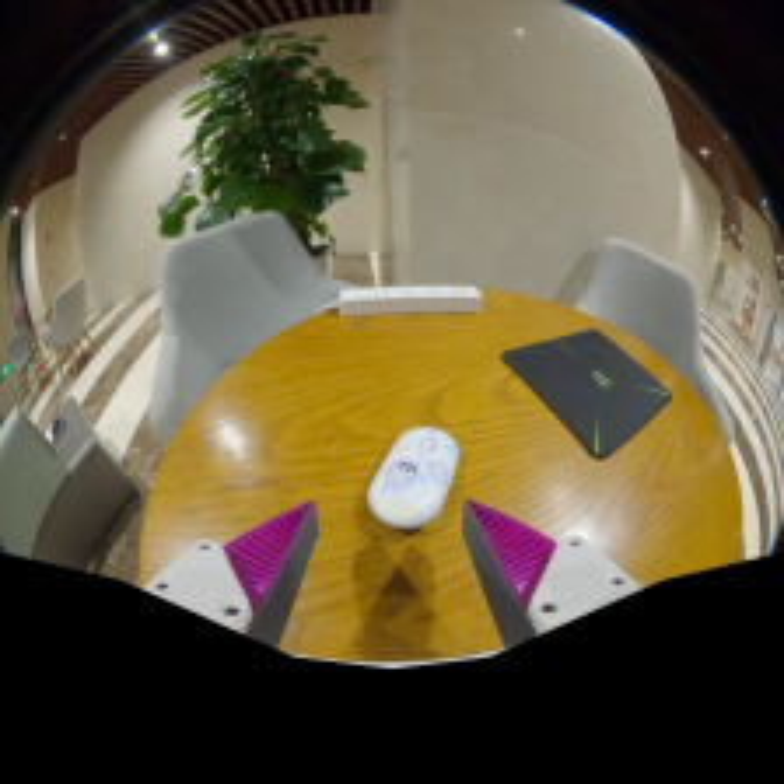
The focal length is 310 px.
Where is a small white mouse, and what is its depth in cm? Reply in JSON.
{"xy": [411, 484], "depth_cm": 23.4}
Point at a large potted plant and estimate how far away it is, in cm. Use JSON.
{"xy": [239, 155], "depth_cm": 86.7}
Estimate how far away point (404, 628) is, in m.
0.17
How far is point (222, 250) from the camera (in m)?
0.81
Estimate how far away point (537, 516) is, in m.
0.23
